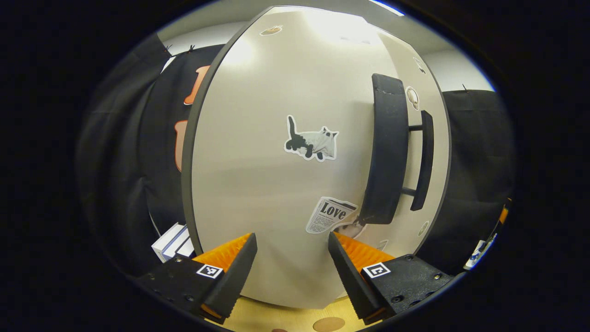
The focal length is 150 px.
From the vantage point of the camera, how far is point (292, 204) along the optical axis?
0.139 m

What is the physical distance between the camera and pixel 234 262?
0.265 feet

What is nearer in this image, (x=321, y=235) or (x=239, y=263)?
(x=239, y=263)

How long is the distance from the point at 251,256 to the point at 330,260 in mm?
97

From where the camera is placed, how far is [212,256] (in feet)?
0.268

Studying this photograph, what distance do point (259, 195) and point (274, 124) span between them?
0.078 metres

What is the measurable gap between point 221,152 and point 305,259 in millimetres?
167

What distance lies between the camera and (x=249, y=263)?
10.5cm

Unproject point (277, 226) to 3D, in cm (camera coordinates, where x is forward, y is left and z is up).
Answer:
(14.1, 1.7, -6.8)

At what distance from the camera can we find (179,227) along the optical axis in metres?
0.274

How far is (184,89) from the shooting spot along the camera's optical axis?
1.545 feet

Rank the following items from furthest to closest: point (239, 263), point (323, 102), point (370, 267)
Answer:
point (323, 102) > point (239, 263) > point (370, 267)

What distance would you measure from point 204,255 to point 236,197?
0.074 m

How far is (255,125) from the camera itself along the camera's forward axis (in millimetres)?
130

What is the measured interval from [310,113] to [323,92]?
0.098ft

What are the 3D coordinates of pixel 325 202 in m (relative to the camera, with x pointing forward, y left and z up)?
(0.138, -0.030, -0.037)

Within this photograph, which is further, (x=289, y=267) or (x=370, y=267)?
(x=289, y=267)

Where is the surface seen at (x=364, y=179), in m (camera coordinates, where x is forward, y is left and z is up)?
(0.135, -0.071, -0.012)

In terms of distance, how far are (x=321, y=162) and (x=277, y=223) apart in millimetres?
82

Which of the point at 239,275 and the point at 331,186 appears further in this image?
the point at 331,186

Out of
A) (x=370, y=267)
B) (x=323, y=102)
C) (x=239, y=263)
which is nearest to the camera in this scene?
(x=370, y=267)

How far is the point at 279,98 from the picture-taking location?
0.420 ft

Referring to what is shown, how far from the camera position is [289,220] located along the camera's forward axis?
140 millimetres
